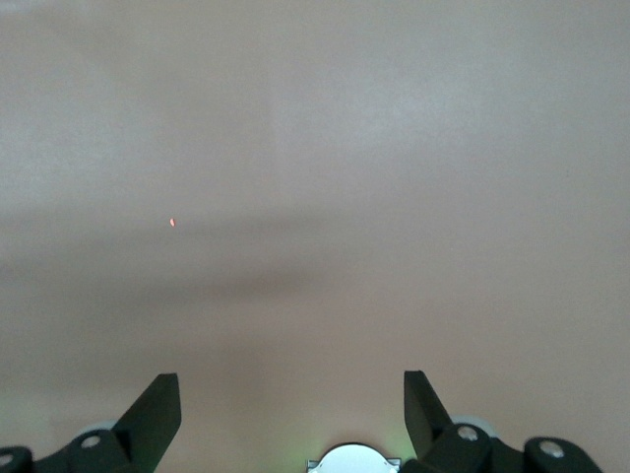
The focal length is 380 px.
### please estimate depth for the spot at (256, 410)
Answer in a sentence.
The camera is 74.9 centimetres from the spot at (256, 410).

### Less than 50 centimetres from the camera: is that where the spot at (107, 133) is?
no

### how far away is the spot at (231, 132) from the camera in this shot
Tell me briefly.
Approximately 63.6 centimetres.

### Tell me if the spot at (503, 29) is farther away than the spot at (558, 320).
no

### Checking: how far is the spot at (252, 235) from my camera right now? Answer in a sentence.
It's about 67.2 centimetres away.

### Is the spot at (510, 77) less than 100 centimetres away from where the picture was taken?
yes

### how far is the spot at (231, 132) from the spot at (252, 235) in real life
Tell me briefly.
Roughly 17.7 centimetres in a straight line.

